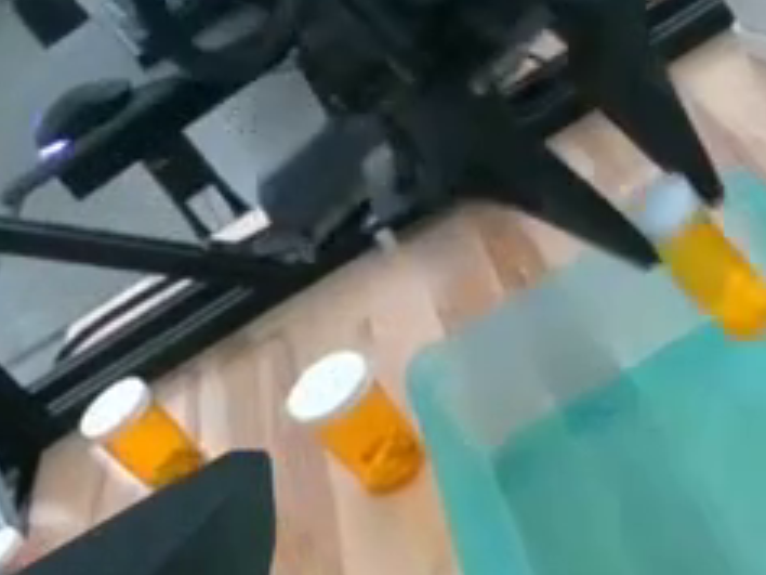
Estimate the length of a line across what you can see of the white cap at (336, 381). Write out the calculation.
Actual size ≈ 4.6 cm
Edges: (289, 413), (364, 363)
Size in pixels = √((364 - 289)² + (413 - 363)²) = 90 px
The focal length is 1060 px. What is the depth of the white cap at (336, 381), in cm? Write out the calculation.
Distance from the camera = focal length × actual size / size in pixels = 1060 × 4.6 / 90 = 54.2 cm
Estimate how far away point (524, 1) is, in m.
0.316
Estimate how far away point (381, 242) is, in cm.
77.0
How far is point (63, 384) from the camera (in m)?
0.830
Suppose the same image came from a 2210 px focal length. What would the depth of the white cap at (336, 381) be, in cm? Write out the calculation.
Distance from the camera = focal length × actual size / size in pixels = 2210 × 4.6 / 90 = 113.0 cm
